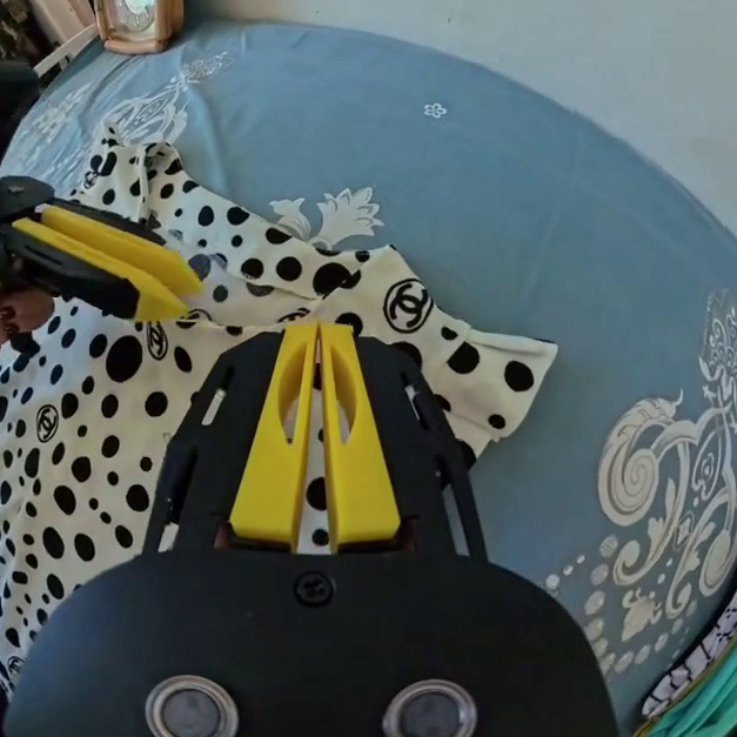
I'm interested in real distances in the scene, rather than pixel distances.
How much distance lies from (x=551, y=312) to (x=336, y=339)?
22.3 cm

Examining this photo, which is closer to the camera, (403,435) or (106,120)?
(403,435)

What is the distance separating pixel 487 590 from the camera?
0.051m

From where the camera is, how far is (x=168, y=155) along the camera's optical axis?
0.298 metres

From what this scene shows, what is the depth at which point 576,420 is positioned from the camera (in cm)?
23.6

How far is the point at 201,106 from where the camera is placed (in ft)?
1.086

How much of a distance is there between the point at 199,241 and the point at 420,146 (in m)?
0.249

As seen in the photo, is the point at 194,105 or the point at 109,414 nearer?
the point at 109,414

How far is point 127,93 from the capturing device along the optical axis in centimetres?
36.9

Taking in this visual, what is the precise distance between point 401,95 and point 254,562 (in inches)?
17.86

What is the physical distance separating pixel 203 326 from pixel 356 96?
33.3 centimetres

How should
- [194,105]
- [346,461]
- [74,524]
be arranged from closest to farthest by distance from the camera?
[346,461] → [74,524] → [194,105]

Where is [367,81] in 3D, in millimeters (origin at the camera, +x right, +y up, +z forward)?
(14, 366, 325)

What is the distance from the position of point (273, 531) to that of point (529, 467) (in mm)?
224

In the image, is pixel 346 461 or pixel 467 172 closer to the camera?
pixel 346 461

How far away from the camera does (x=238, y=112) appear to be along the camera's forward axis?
1.059 ft

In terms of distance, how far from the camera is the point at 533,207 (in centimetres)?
27.6

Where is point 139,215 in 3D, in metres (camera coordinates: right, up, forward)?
(-0.247, 0.164, 0.275)

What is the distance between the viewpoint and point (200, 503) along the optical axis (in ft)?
0.197

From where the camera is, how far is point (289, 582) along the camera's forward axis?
0.157 feet

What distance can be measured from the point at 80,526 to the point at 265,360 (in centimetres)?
29.3

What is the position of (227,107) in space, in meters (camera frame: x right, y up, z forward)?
(-0.180, 0.352, 0.327)

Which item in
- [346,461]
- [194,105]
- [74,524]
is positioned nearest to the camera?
[346,461]
